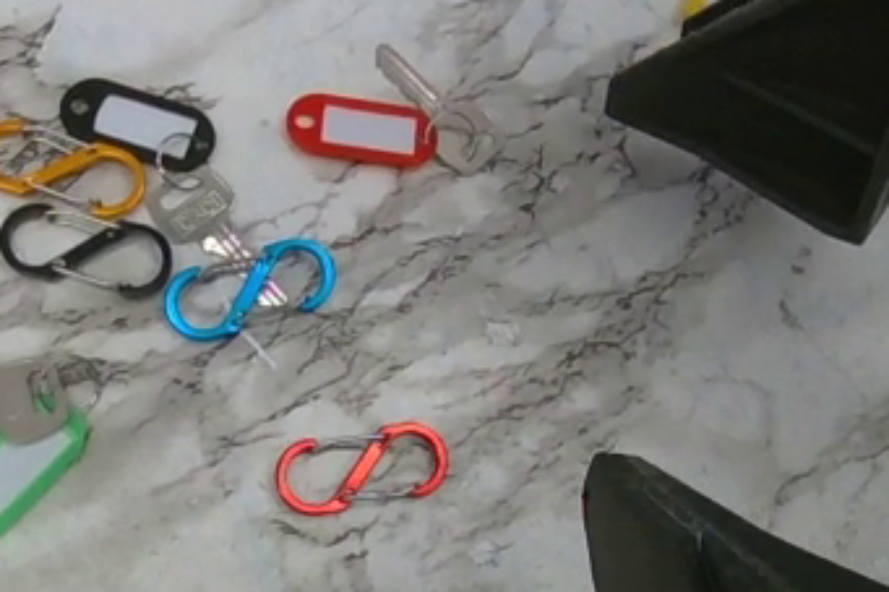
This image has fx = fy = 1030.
### If the gripper ignored the item closer to the image's bottom edge, which of the blue carabiner located at (259, 272) or the red carabiner located at (374, 444) would it pick?
1) the blue carabiner 2) the red carabiner
1

### Measuring distance in pixels from the image's bottom edge, which of the red-tagged key located at (345, 129) or the blue carabiner located at (259, 272) is closer?
1) the blue carabiner 2) the red-tagged key
1

